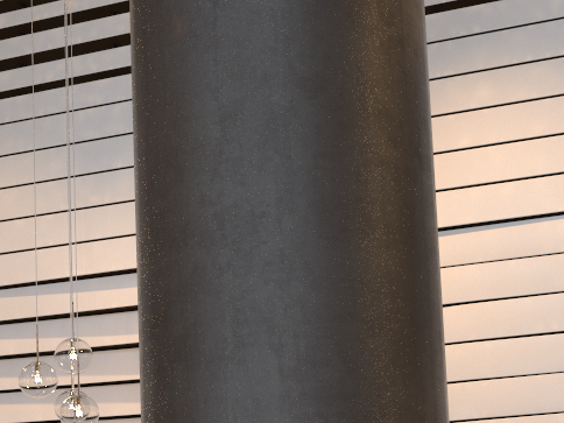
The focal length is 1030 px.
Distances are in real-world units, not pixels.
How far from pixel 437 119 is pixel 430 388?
12.6ft

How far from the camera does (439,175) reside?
15.9 ft

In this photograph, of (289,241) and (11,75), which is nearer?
(289,241)

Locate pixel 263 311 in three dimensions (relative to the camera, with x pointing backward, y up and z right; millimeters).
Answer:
(-1101, -106, -20)

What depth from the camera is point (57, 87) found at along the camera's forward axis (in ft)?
19.5

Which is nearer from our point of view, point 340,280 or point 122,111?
point 340,280

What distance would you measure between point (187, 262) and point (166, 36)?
27 centimetres

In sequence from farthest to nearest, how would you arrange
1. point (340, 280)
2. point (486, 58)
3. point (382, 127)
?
point (486, 58), point (382, 127), point (340, 280)

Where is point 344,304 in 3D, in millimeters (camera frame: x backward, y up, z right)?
(-1110, -100, 67)

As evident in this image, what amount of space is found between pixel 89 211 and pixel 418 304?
179 inches

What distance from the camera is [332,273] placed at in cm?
112

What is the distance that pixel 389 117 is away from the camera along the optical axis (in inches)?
47.4

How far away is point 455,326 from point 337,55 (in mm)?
3600

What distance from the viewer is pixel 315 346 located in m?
1.09

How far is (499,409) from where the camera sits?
14.5 feet

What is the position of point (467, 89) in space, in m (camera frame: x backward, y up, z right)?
(-4.90, 0.56, 0.87)

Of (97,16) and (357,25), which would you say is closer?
(357,25)

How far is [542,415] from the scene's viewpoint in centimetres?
429

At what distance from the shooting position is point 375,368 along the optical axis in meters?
1.10

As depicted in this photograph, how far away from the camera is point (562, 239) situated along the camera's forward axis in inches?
180

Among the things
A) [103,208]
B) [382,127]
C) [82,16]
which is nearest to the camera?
[382,127]

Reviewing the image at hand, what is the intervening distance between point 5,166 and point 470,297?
106 inches

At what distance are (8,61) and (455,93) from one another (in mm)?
2578
